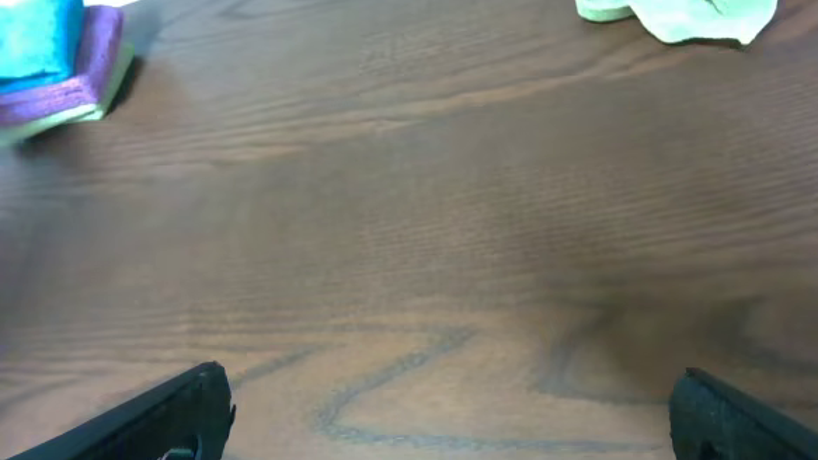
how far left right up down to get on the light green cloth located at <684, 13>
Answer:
6.6 inches right, 3.2 inches up
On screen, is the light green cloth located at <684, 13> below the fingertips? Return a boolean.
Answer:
False
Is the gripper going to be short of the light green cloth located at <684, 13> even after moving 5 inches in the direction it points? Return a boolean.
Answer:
True
